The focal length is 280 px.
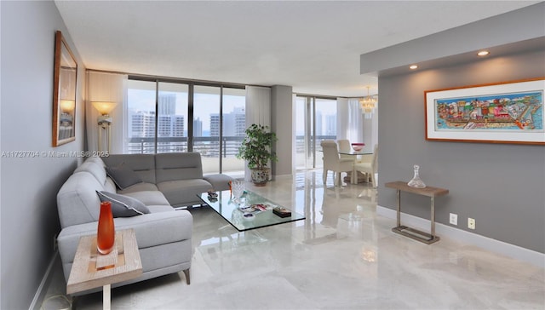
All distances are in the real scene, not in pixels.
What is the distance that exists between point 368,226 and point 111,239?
305cm

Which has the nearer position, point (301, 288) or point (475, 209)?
point (301, 288)

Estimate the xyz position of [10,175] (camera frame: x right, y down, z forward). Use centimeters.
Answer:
(-147, 12, 158)

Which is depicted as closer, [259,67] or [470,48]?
[470,48]

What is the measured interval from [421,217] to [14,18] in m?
4.29

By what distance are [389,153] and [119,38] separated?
394 cm

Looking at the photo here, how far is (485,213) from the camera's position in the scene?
3061 millimetres

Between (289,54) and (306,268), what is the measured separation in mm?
3001

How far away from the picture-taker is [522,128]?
8.96ft

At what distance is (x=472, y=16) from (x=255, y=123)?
5032 millimetres

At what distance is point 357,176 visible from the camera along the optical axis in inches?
269

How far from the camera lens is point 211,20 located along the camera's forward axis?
9.64 ft

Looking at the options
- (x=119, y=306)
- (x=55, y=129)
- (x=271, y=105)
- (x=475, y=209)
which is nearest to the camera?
(x=119, y=306)

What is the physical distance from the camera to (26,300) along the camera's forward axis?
1.81 m

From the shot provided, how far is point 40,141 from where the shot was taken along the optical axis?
2.17 metres

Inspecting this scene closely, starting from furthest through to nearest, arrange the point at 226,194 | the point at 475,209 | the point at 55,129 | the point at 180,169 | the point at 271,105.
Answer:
the point at 271,105
the point at 180,169
the point at 226,194
the point at 475,209
the point at 55,129

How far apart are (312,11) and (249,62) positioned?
7.10ft

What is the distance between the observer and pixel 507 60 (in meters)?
2.85

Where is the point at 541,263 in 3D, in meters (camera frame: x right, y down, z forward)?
(2.50, 1.01, 2.63)

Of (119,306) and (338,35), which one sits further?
(338,35)

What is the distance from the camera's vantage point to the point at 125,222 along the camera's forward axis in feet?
6.93

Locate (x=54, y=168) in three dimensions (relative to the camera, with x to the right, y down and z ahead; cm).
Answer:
(-206, 13, 267)

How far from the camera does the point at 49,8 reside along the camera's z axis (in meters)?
2.41
